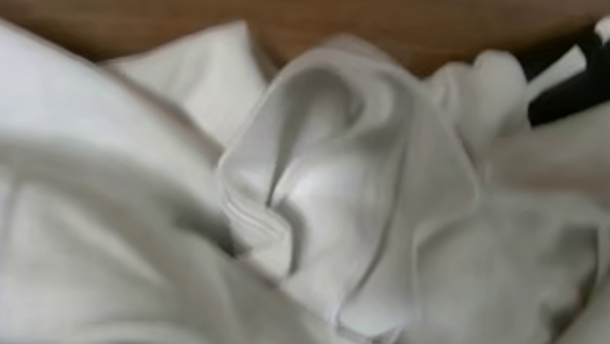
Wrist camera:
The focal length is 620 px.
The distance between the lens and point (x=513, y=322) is 7.0 inches.
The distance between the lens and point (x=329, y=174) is 5.7 inches.
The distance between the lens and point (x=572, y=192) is 6.8 inches.
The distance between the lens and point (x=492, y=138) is 7.1 inches.
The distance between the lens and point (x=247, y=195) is 5.8 inches.
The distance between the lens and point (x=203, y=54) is 5.9 inches.
